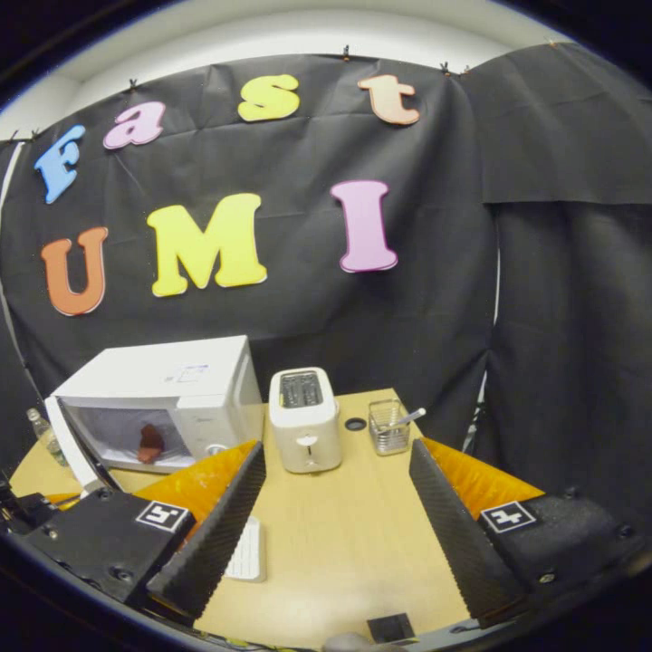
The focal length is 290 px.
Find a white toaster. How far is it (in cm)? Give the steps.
Location: (306, 419)
Edge pixels: (268, 421), (339, 418)
Size in pixels = sqrt((339 - 268)**2 + (421 - 418)**2) = 71 px
True size ~ 12.7 cm
Depth = focal length * true size / size in pixels = 290 * 12.7 / 71 = 51.9 cm
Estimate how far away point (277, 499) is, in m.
0.455
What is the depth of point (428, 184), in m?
0.786
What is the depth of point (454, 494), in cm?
8.4
